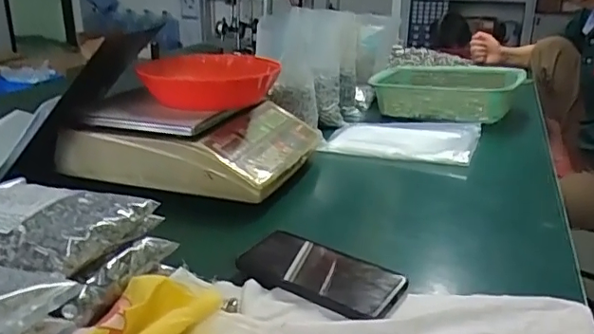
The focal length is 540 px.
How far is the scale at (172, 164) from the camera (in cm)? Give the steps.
Edge pixels: (56, 169), (321, 137)
Actual span ≈ 41.5 cm
Span in the image = sqrt((321 - 56)^2 + (169 - 137)^2) = 267 px
Depth = focal length * actual span / span in the image = 540 * 41.5 / 267 = 83.9 cm
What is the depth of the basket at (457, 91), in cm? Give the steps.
Edge pixels: (368, 83), (515, 91)
Actual span ≈ 31.2 cm
Span in the image = sqrt((515 - 368)^2 + (91 - 83)^2) = 147 px
Depth = focal length * actual span / span in the image = 540 * 31.2 / 147 = 114.6 cm
